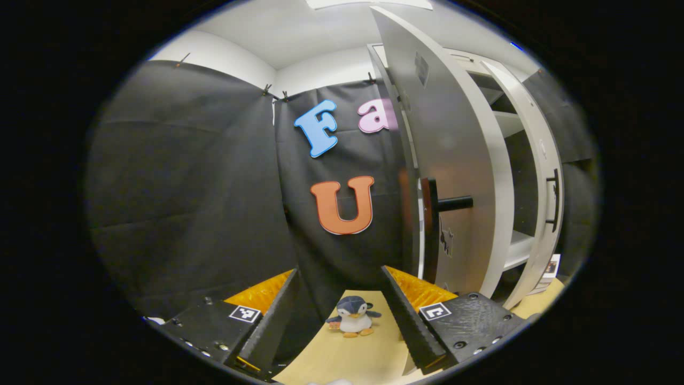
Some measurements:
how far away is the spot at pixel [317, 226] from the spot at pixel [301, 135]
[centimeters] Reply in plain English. Roughly 65.0 cm.
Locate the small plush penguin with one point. [352, 316]
